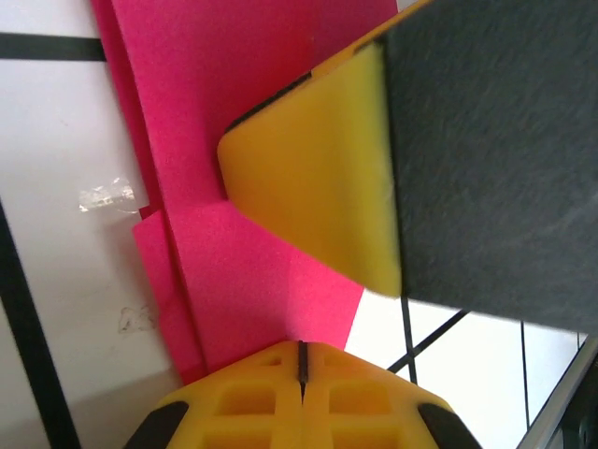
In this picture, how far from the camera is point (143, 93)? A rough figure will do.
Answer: approximately 69 mm
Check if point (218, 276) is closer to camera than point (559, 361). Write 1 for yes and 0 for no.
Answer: 1
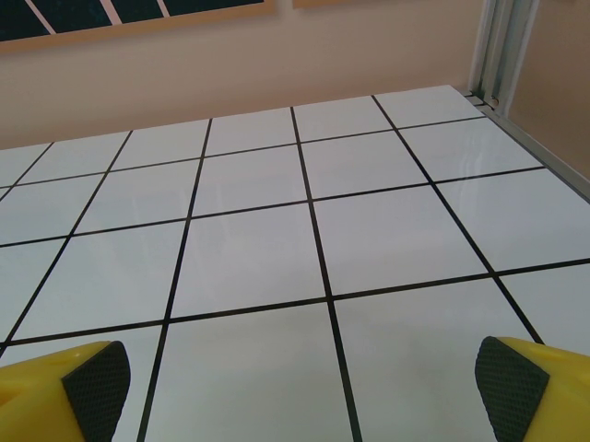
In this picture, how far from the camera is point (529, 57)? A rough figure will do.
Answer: approximately 393 mm
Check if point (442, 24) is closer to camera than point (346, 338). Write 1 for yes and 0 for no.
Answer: 0
